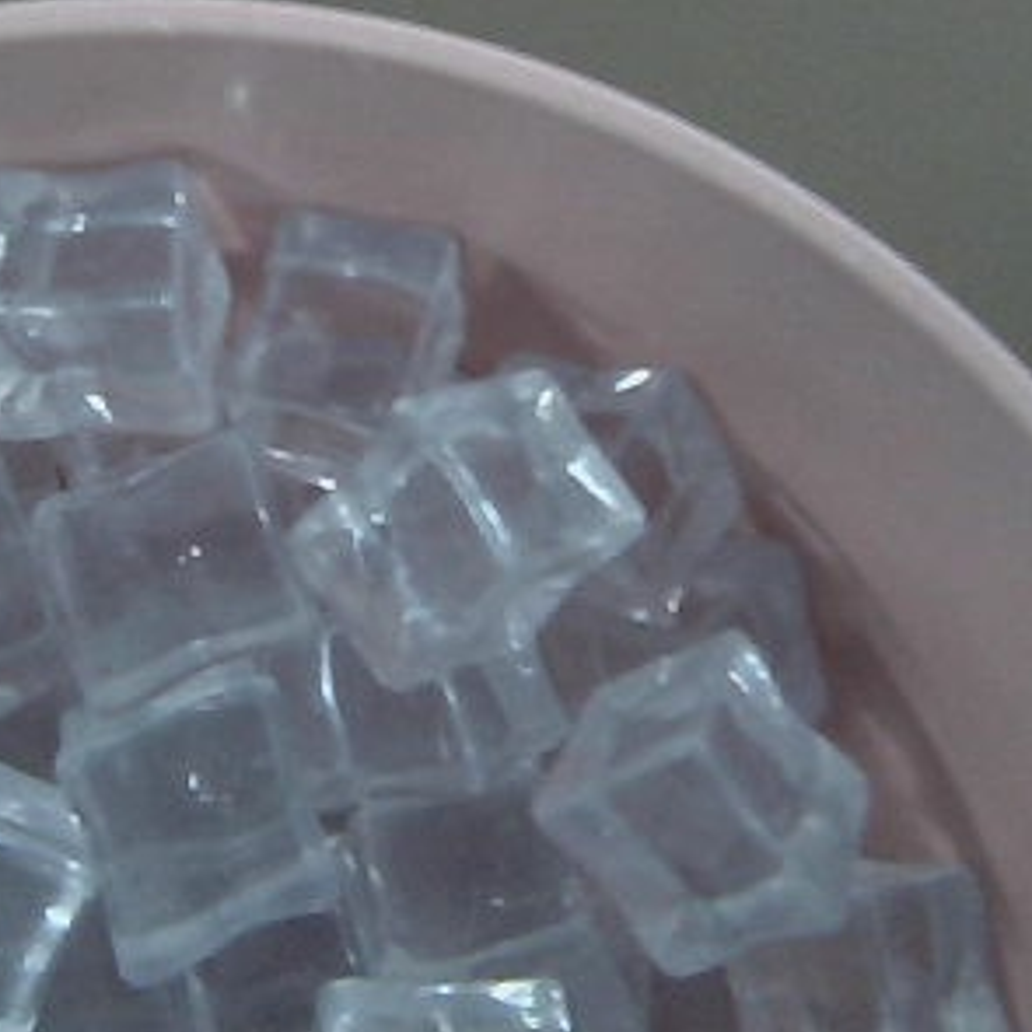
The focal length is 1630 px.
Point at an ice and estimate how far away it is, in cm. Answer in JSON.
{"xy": [711, 816], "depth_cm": 15.6}
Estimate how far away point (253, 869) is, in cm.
15.7
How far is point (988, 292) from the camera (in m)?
0.231
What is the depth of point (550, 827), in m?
0.160
